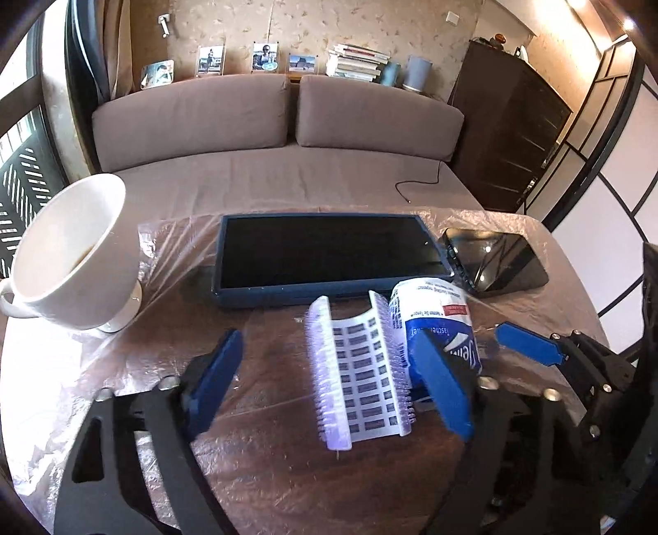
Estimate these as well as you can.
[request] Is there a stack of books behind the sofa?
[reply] Yes, there is.
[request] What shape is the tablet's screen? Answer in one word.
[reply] Rectangular
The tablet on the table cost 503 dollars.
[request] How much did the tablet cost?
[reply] The tablet cost 503 dollars.
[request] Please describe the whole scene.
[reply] A table covered in clear plastic holds a white cup, a tablet, a phone, a purple and white spiky item and a small white and blue container. Black gripper parts with blue tips reach in from the bottom and right. Behind the table is a grey-brown sofa, with books, pictures and a dark chest of drawers near the wall.
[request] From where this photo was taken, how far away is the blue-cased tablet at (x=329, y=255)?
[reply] 151 millimetres
